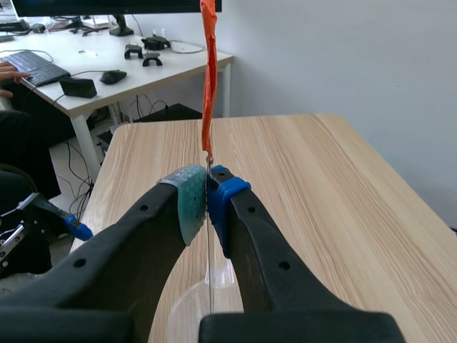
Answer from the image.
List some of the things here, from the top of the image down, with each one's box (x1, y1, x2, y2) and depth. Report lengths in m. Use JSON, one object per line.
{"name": "black plastic part", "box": [109, 15, 134, 37], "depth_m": 1.447}
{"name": "black plastic part", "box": [141, 35, 171, 51], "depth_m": 1.224}
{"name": "black plastic part", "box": [124, 44, 144, 59], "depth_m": 1.152}
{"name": "black keyboard", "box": [1, 51, 70, 86], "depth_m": 0.980}
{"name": "black plastic part", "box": [143, 53, 163, 67], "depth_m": 1.073}
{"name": "black computer mouse", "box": [100, 70, 127, 85], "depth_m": 0.923}
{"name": "black box", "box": [59, 77, 97, 99], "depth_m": 0.827}

